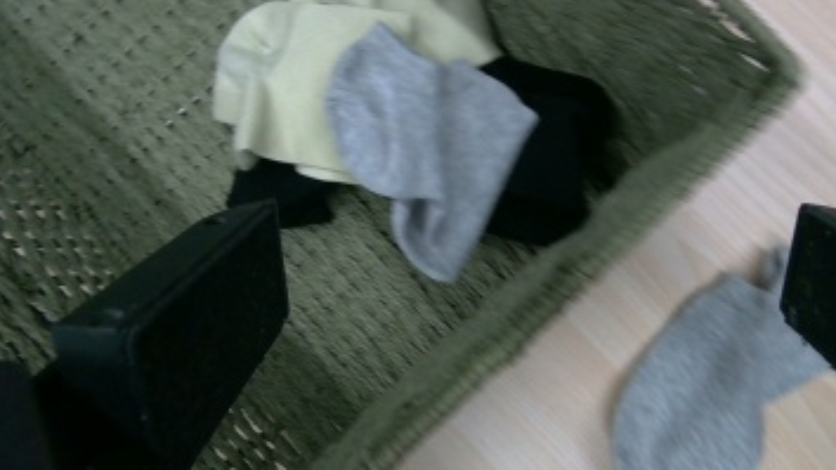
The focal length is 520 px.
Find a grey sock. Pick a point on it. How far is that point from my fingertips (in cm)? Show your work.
Where the fingertips would meet: at (528, 216), depth ≈ 11.2 cm
Grey sock: at (726, 357), depth ≈ 26.0 cm
Ahead = object depth − fingertip depth = 26.0 − 11.2 = 14.8 cm
Right of the fingertips ≈ 11.2 cm
Down from the fingertips ≈ 8.1 cm
Total distance = √(ahead² + right² + down²) = √(14.8² + 11.2² + 8.1²) = 20.3 cm
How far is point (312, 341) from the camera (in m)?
0.265
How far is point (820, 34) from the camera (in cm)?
26.9
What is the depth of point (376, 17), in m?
0.238
